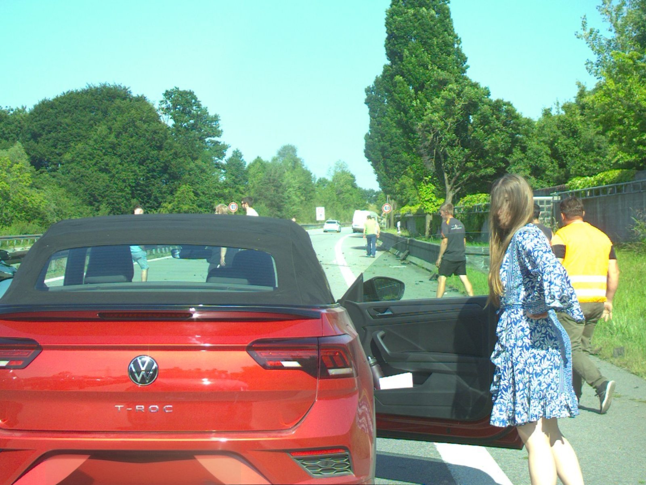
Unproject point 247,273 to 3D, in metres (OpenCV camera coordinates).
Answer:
(-0.29, 0.11, 5.20)

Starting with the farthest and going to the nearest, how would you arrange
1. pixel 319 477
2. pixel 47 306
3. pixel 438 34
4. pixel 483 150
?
1. pixel 438 34
2. pixel 483 150
3. pixel 47 306
4. pixel 319 477

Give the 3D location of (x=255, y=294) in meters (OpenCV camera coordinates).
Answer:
(-0.26, 0.20, 5.40)

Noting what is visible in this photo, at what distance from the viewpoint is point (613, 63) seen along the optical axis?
42386 mm

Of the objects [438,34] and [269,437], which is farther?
[438,34]

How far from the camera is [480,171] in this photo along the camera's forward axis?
5248cm

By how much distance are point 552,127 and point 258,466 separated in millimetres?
46803

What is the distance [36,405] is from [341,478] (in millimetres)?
1156

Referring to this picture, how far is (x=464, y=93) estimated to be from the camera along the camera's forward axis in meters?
51.3

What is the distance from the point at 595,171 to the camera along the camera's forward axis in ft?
146

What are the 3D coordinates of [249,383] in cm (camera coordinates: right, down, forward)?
(-27, 51, 508)

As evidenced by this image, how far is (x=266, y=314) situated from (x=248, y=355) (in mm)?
277

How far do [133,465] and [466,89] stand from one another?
47.3m

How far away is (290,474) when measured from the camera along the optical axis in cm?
505

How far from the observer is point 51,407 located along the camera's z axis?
5094 millimetres

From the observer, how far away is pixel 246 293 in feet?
17.2

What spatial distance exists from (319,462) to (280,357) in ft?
1.37

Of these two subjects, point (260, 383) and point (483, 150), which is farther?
point (483, 150)

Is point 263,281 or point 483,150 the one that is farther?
point 483,150

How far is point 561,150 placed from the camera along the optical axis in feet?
164

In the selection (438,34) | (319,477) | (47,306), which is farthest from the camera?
(438,34)

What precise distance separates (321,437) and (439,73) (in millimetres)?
57516

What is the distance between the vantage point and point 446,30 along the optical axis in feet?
204
